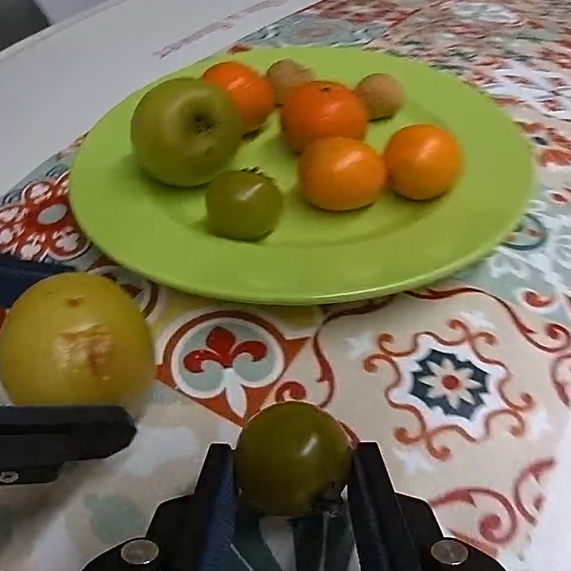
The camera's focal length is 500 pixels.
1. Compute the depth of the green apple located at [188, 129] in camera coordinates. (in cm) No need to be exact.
Measured from the camera, the green apple located at [188, 129] is 19 cm away.
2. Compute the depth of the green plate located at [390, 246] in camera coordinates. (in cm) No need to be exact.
Measured from the camera, the green plate located at [390, 246] is 18 cm away.
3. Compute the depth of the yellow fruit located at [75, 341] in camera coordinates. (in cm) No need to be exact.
Measured from the camera, the yellow fruit located at [75, 341] is 12 cm away.
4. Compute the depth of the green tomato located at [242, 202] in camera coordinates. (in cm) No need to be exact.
Measured from the camera, the green tomato located at [242, 202] is 18 cm away.
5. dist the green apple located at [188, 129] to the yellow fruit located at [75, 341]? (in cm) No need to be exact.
From the green apple located at [188, 129] to the yellow fruit located at [75, 341] it is 11 cm.
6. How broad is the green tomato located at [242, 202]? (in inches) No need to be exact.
The green tomato located at [242, 202] is approximately 1 in in width.
